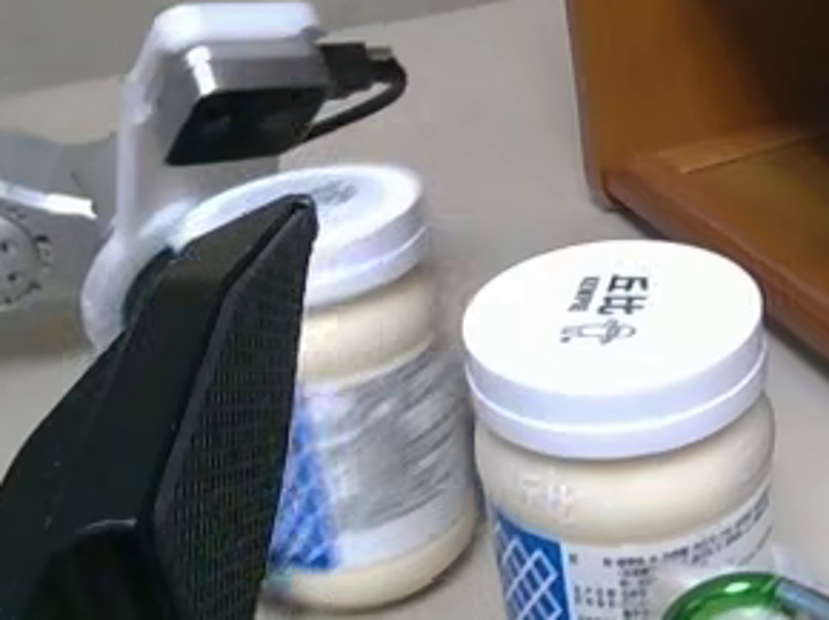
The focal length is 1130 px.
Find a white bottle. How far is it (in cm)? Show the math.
Position in the image: (613, 355)
Edges: (487, 499), (771, 467)
Apparent size = √((771 - 487)² + (499 - 467)²) = 286 px
Real size ≈ 5.2 cm
Distance = focal length · real size / apparent size = 1130 · 5.2 / 286 = 20.5 cm
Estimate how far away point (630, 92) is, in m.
0.42
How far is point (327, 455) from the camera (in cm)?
24.4
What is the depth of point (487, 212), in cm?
46.4
